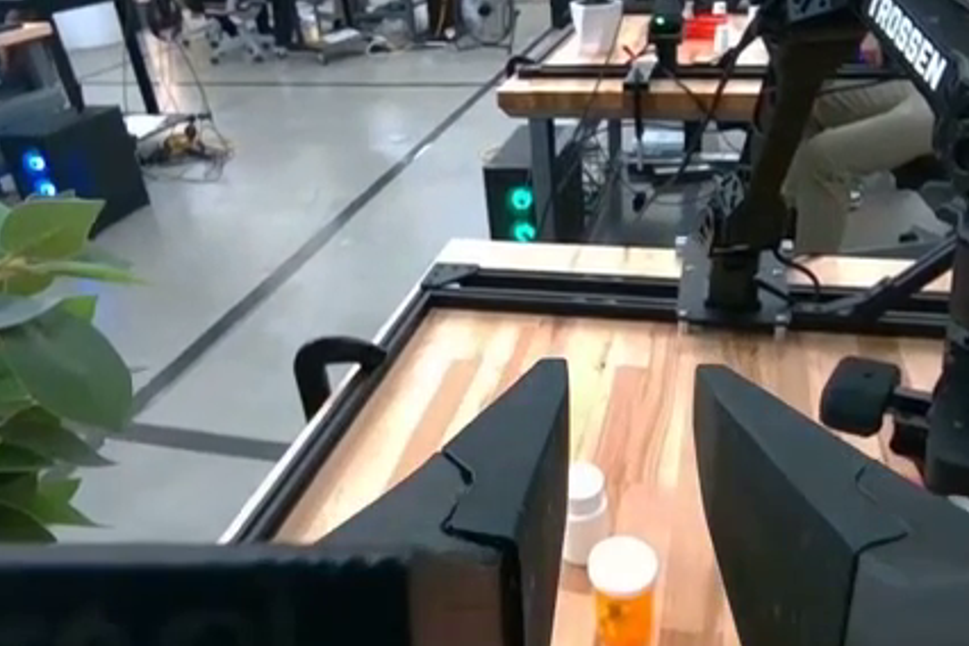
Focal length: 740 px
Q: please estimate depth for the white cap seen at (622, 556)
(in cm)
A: ~48.9 centimetres
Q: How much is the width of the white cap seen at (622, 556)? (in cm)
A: ~4.6 centimetres
